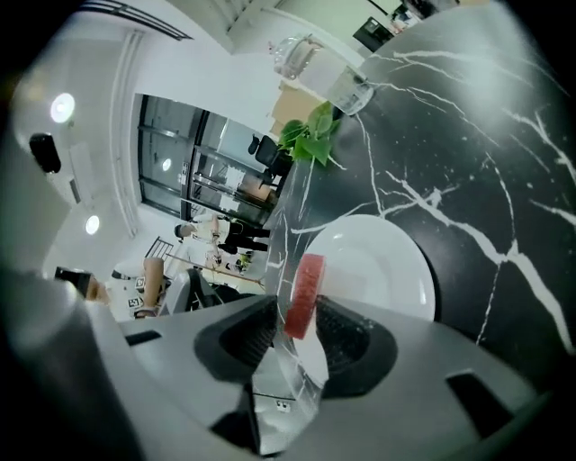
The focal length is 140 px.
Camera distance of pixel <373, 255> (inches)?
3.9 in
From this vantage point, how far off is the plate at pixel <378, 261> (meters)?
0.092 m
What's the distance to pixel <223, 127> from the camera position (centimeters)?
241.3 cm
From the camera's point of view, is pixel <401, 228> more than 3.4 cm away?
yes
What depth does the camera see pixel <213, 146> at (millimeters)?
2675 mm
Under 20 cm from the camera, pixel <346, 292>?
yes
